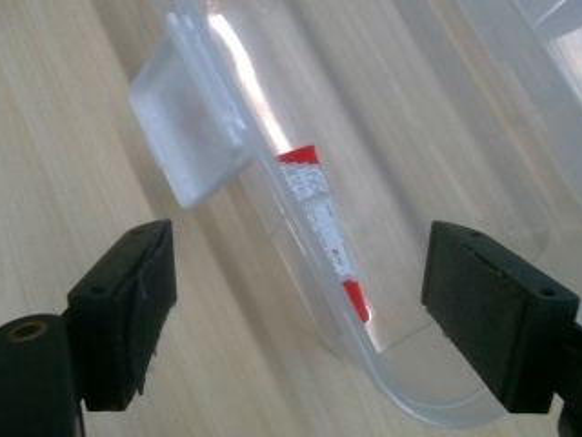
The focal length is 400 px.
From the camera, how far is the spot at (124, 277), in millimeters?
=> ~69 mm
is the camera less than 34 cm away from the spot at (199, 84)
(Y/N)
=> Y
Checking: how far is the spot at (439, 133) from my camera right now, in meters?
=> ~0.276 m
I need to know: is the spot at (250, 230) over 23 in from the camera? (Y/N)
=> N
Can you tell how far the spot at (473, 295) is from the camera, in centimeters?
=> ~8.6 cm
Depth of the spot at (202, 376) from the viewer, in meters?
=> ~0.223 m
